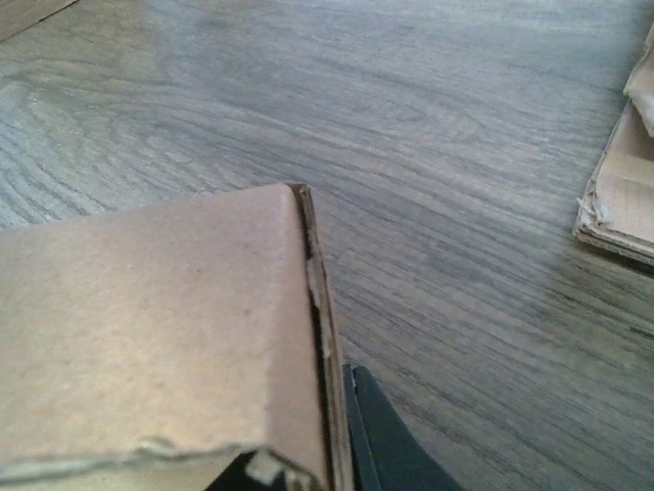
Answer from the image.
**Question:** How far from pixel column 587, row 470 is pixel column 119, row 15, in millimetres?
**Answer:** roughly 502 mm

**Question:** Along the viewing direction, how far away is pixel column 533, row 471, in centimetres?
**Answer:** roughly 11.5 cm

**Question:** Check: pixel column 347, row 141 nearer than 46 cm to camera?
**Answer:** yes

